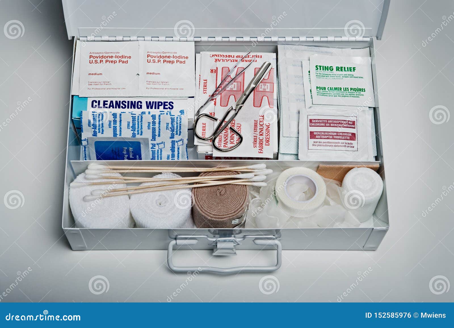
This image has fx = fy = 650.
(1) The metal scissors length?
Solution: I'd put the metal scissors at 87 mm.
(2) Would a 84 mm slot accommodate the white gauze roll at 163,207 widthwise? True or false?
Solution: true
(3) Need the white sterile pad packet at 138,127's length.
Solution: I'd put the white sterile pad packet at 138,127 at 95 mm.
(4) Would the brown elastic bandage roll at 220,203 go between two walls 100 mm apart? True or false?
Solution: true
